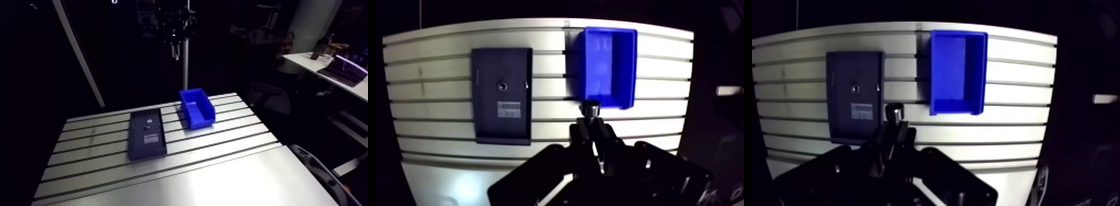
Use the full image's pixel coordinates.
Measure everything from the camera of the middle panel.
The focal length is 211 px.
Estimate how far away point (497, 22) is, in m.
0.406
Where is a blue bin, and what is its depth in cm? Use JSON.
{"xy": [626, 66], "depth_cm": 40.2}
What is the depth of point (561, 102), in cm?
46.0
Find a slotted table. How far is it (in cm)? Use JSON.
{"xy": [431, 132], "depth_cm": 46.7}
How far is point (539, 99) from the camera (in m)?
0.463
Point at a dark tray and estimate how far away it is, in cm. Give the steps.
Position in the image: (487, 117)
Opposite edges: (501, 47), (501, 144)
Apparent span = 144 - 47 = 97 px
Real span ≈ 20.8 cm
Distance = focal length · real span / apparent span = 211 · 20.8 / 97 = 45.2 cm
